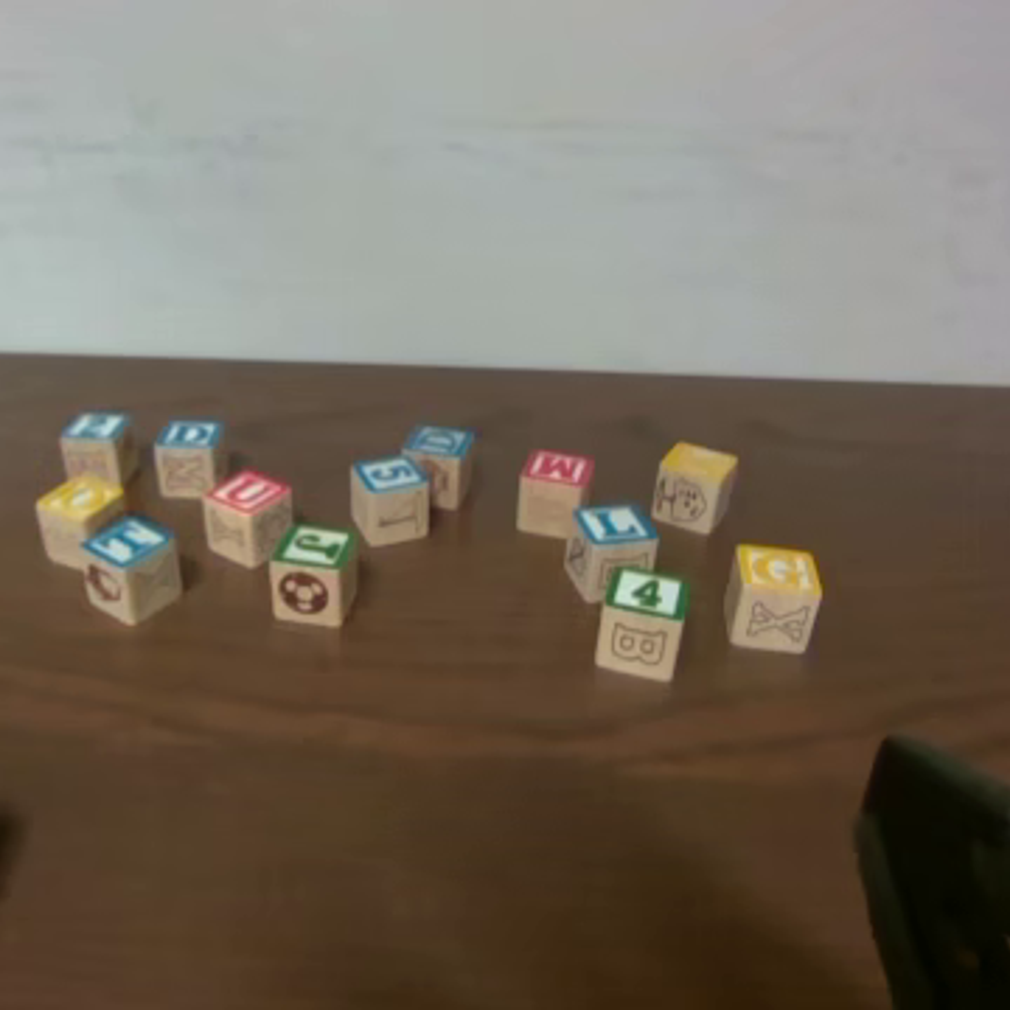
Tell me the width of the yellow-faced cube at 694,481 in the real world.
=> Roughly 0.034 metres.
How far does the yellow-faced cube at 694,481 lie from the point of view of this shot?
=> Roughly 0.439 metres.
